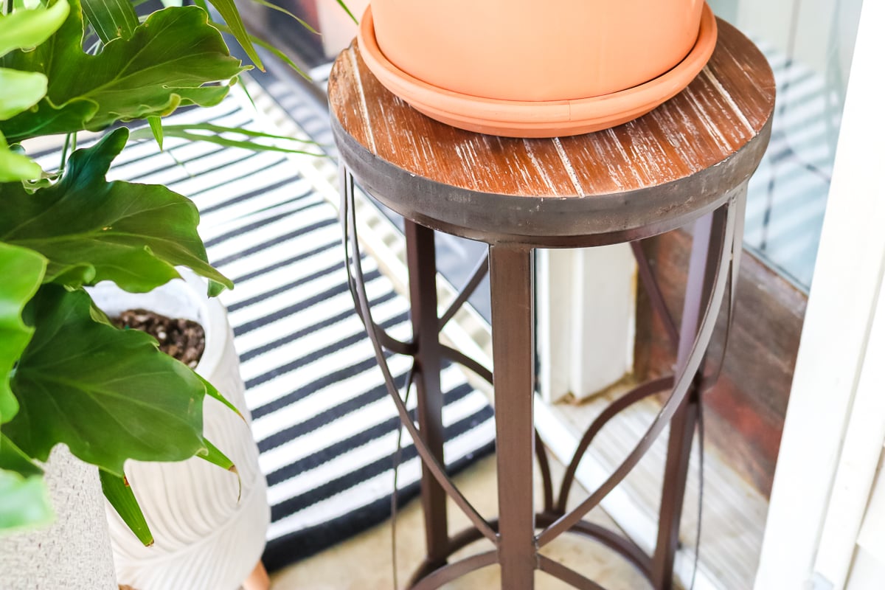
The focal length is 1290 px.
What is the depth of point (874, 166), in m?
0.901
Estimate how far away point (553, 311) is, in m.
1.449
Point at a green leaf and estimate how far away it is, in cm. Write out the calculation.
Pixel: (227, 141)
Edges: (136, 130), (321, 155)
Span in pixels = sqrt((321 - 136)^2 + (155 - 130)^2) = 187 px
Real span: about 15.0 cm
Depth = focal length * real span / span in pixels = 1290 * 15.0 / 187 = 103.5 cm
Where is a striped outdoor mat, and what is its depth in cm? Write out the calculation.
Pixel: (304, 336)
Edges: (200, 110), (381, 520)
Span in pixels = sqrt((381 - 200)^2 + (520 - 110)^2) = 448 px
Real span: about 58.2 cm
Depth = focal length * real span / span in pixels = 1290 * 58.2 / 448 = 167.6 cm
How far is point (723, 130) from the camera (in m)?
0.843
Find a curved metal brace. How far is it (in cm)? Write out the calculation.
Pixel: (394, 389)
Edges: (346, 185), (495, 543)
Span in pixels = sqrt((495 - 346)^2 + (543 - 185)^2) = 388 px
Real span: about 29.8 cm
Depth = focal length * real span / span in pixels = 1290 * 29.8 / 388 = 99.1 cm
